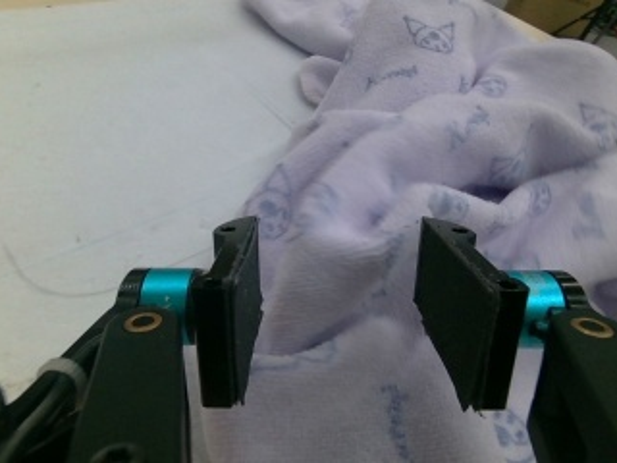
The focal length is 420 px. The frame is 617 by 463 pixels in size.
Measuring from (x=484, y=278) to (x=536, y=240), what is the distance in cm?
9.2

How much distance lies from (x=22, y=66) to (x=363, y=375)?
245mm

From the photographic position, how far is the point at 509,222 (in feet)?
0.449

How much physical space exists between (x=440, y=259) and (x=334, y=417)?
0.044 meters

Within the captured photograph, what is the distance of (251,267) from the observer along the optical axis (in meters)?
0.085

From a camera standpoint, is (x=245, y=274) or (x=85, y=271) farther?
(x=85, y=271)

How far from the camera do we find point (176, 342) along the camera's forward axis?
0.210 feet

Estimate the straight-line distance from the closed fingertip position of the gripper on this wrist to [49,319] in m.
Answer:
0.099

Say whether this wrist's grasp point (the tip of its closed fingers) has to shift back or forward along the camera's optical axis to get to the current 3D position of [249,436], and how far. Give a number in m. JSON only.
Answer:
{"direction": "back", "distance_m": 0.019}

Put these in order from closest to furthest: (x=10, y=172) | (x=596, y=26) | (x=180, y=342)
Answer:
(x=180, y=342)
(x=10, y=172)
(x=596, y=26)

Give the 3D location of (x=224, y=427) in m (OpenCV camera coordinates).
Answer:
(-0.019, 0.045, 0.095)

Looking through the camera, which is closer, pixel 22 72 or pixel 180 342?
pixel 180 342

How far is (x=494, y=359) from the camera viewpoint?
0.230 ft

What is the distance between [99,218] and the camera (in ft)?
0.550

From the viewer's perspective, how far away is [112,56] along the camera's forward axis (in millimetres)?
248

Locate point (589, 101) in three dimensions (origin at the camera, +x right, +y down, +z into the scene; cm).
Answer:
(12.0, -5.6, 18.0)

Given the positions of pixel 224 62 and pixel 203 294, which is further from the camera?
pixel 224 62

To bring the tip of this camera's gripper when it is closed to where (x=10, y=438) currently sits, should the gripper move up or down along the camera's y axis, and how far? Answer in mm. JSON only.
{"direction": "down", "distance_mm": 19}

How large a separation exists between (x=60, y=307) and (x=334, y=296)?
0.322 ft

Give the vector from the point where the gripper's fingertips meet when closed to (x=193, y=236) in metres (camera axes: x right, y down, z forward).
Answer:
(-0.054, -0.005, 0.058)

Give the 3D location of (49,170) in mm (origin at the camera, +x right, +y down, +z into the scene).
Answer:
(-113, -26, 179)

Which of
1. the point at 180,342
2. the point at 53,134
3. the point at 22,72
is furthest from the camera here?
the point at 22,72

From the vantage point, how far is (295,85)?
0.267 metres

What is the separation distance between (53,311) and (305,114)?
167mm

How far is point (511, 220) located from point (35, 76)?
24.3cm

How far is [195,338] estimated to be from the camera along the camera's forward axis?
0.240 ft

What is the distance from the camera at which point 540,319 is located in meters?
0.076
